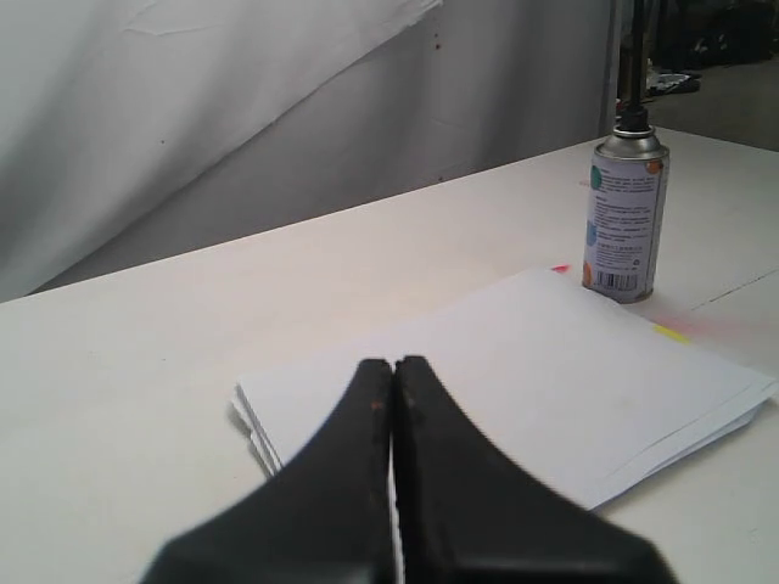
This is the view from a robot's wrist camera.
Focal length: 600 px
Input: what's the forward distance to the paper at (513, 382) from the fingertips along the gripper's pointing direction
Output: About 10.8 inches
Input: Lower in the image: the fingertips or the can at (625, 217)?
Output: The fingertips
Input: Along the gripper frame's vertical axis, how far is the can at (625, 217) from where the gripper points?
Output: Down: 2.6 inches
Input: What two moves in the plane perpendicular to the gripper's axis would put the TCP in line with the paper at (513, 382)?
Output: Right: 3.5 inches / down: 6.3 inches
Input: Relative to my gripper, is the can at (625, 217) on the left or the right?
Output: Right
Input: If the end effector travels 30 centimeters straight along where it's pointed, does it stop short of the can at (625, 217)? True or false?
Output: True
